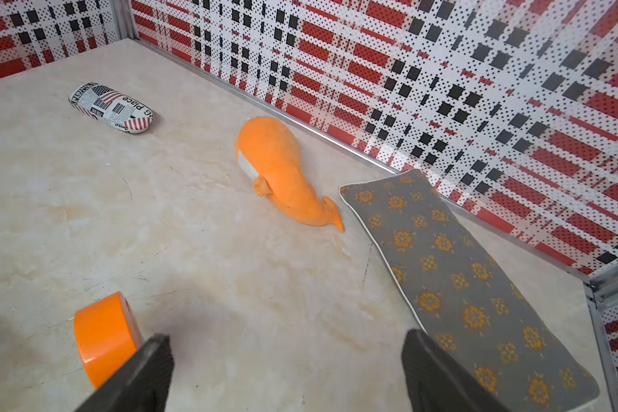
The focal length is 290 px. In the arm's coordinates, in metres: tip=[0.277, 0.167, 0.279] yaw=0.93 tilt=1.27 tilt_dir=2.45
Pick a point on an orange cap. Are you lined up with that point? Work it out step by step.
Orange cap: pixel (105, 335)
Spot straight below the gripper: below the image
Gap right in the image ≈ -0.109 m
Gap up in the image ≈ 0.046 m
Image right, in the arm's axes = (cos(yaw), sin(yaw)) = (cos(0.93), sin(0.93)) = (0.598, 0.802)
Image up, in the arm's axes = (-sin(yaw), cos(yaw)) = (-0.802, 0.598)
Move = gap right * image right + gap up * image up = -0.109 * (0.598, 0.802) + 0.046 * (-0.802, 0.598) = (-0.102, -0.060) m
Target = tip + move = (0.277, 0.167) + (-0.102, -0.060) = (0.175, 0.107) m
Distance to move = sqrt((-0.102)^2 + (-0.060)^2) = 0.118 m
Lined up (within 0.02 m)? 0.118 >= 0.02, so no
